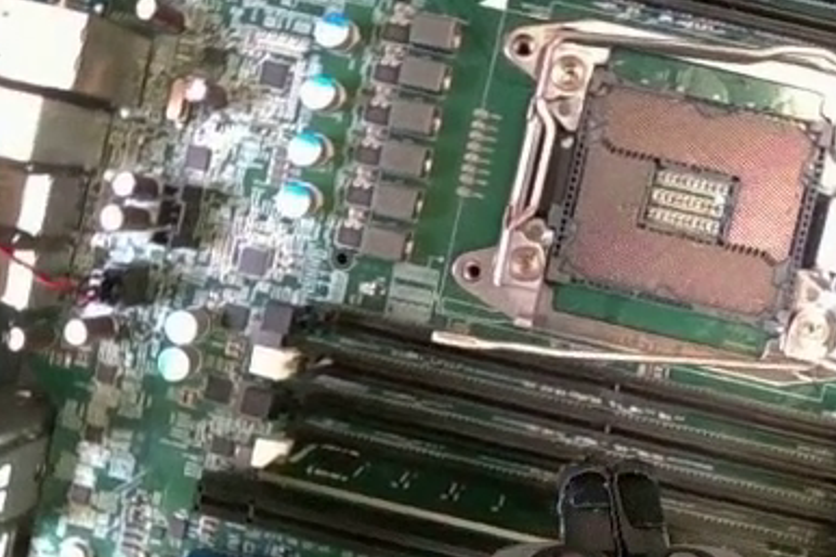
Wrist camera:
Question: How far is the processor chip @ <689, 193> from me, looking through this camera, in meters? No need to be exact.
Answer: 0.21 m

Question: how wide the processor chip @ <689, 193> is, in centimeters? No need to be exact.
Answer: 6 cm

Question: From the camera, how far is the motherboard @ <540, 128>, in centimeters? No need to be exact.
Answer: 21 cm

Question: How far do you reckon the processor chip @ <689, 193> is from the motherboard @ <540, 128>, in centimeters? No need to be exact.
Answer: 4 cm

